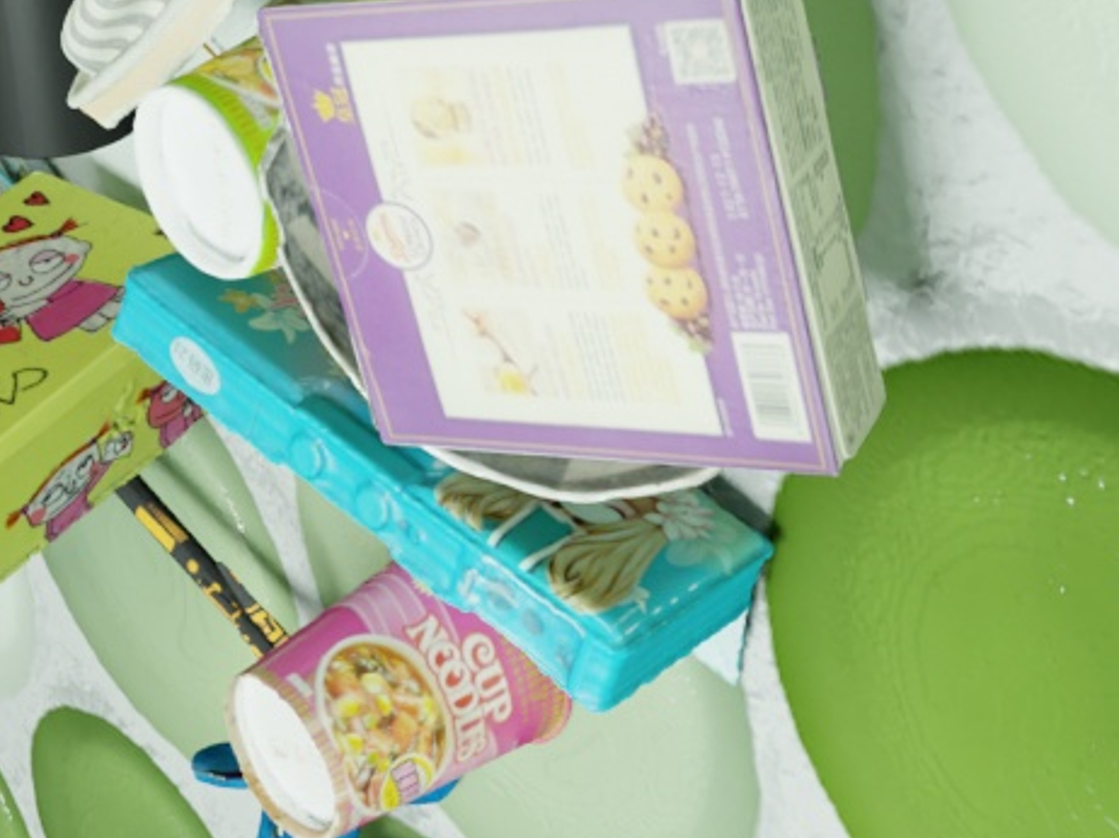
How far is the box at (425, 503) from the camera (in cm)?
78.5
